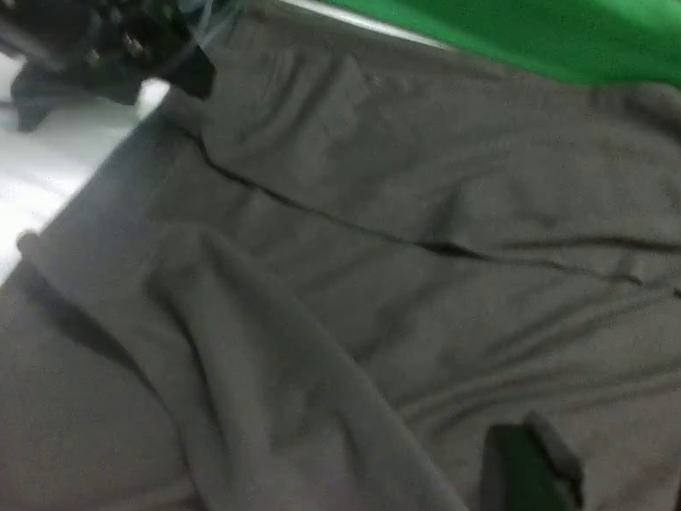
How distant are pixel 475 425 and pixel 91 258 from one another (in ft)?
0.845

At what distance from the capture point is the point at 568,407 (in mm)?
435

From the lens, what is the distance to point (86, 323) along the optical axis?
0.477 metres

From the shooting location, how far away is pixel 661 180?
52.4cm

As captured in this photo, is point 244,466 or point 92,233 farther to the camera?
point 92,233

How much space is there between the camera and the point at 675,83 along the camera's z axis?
1.742 feet

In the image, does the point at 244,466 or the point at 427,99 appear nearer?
the point at 244,466

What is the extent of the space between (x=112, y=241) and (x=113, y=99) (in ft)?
0.323

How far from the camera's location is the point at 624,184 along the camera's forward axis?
20.57 inches

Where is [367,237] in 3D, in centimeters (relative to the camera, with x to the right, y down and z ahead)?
(1.7, -1.1, 50.3)

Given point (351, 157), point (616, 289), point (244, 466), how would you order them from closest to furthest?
point (244, 466) < point (616, 289) < point (351, 157)

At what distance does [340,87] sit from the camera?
56.7 cm

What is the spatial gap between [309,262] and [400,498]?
15.6 centimetres

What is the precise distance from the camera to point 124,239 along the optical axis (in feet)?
1.668

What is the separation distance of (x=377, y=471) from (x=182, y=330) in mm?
144

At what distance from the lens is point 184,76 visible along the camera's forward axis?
20.71 inches

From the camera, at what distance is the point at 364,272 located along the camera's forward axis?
488 millimetres

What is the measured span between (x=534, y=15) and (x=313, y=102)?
0.526ft

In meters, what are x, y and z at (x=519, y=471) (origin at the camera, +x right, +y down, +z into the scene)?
(0.022, 0.026, 0.096)

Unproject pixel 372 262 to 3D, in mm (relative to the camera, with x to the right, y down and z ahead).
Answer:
(20, 4, 493)

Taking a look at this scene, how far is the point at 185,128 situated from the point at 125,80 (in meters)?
0.076

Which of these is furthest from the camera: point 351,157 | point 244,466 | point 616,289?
point 351,157

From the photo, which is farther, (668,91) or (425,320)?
(668,91)
